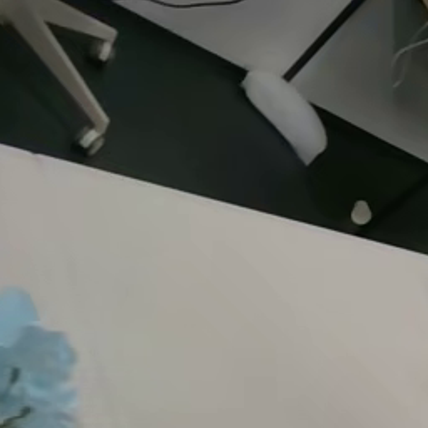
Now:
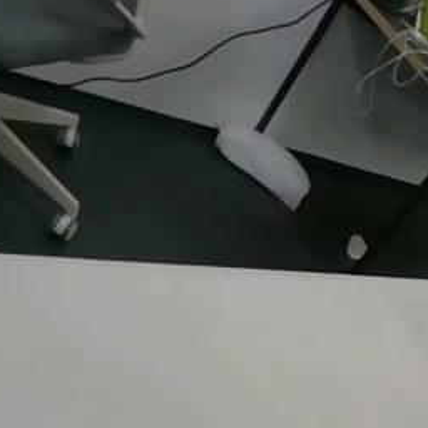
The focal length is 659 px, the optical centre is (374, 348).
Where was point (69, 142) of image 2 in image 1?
[103, 56]
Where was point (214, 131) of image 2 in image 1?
[243, 71]
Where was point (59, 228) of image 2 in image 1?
[85, 140]
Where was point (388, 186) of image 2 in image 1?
[399, 158]
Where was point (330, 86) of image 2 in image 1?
[363, 49]
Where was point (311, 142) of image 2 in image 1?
[335, 102]
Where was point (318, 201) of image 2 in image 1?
[331, 161]
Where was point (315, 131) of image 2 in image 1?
[340, 91]
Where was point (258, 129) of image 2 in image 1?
[285, 78]
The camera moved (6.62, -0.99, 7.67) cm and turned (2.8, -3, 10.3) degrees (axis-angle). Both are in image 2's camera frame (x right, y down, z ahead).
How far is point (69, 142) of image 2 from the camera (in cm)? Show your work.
Same point in image 1: (103, 56)
Lens distortion: too large to triangulate
Depth by eye ≈ 180.2 cm
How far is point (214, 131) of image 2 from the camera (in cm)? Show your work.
Same point in image 1: (243, 71)
Lens distortion: small
With the camera's turn undone = (243, 71) rotated by (-2.8, 3, -10.3) degrees = (237, 135)
Parallax in x = 237 - 214 = 23 px
Pixels from centre = 237 - 374 = -137 px
Depth = (focal length × move right - pixels from centre × move ahead) / parallax = (659 × 6.62 - (-137) × 7.67) / 23 = (4362.58 - (-1050.79)) / 23 = 5413.37 / 23 = 235.4 cm
